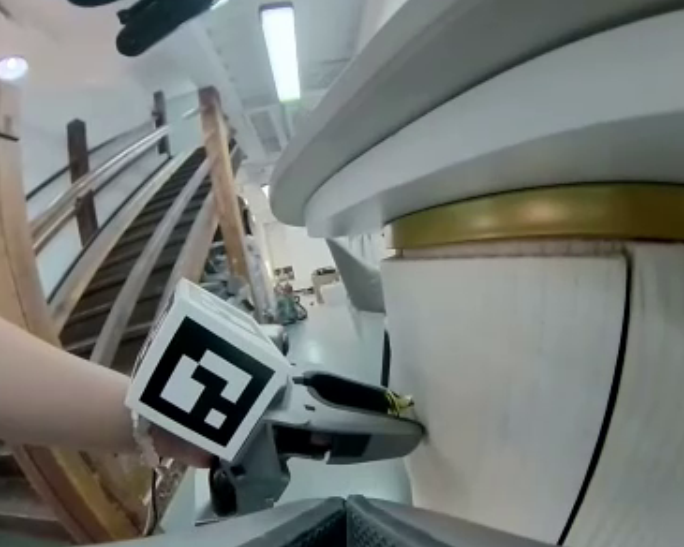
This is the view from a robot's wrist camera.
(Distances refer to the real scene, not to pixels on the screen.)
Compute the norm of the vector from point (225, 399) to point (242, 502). 8.1 cm
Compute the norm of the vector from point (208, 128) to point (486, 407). 289.1 cm
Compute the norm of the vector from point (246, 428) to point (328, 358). 207.2 cm
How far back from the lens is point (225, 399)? 12.8 cm
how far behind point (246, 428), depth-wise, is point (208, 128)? 223.9 cm
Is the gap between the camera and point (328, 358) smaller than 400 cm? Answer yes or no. Yes
